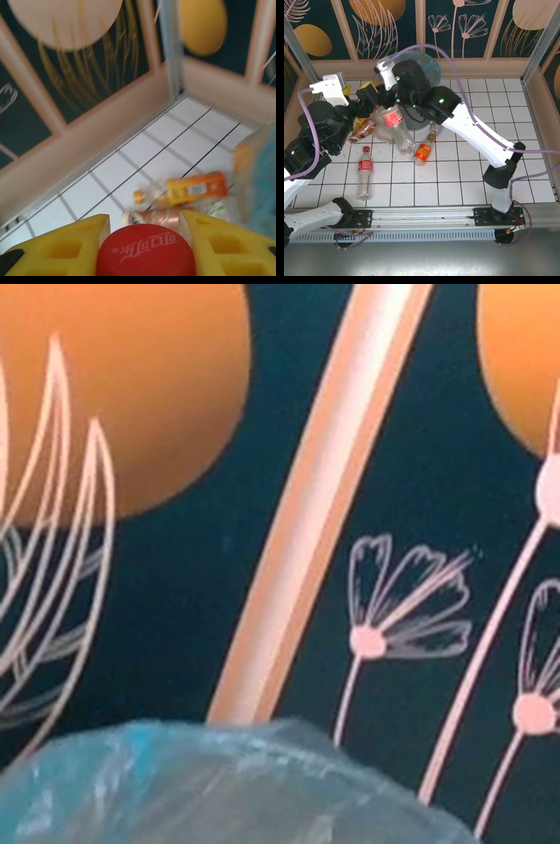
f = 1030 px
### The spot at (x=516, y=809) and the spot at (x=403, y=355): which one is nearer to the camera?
the spot at (x=403, y=355)

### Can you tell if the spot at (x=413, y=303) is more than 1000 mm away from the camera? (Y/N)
N

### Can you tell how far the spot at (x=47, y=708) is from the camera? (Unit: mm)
663 mm

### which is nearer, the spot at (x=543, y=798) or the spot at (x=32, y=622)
the spot at (x=32, y=622)

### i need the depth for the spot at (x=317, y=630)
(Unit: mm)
678 mm

